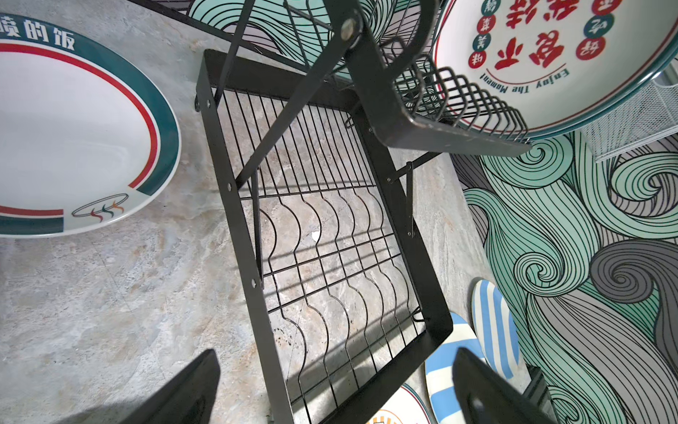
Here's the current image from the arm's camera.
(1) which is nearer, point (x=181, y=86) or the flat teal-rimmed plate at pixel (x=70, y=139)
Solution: The flat teal-rimmed plate at pixel (x=70, y=139).
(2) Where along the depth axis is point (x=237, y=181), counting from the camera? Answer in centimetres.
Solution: 23.4 cm.
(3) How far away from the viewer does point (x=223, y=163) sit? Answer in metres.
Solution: 0.255 m.
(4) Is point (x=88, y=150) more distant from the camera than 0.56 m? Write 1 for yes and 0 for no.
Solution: 0
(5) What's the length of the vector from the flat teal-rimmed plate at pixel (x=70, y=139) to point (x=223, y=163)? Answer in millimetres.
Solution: 133 mm.
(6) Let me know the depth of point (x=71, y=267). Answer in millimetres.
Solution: 200 mm.
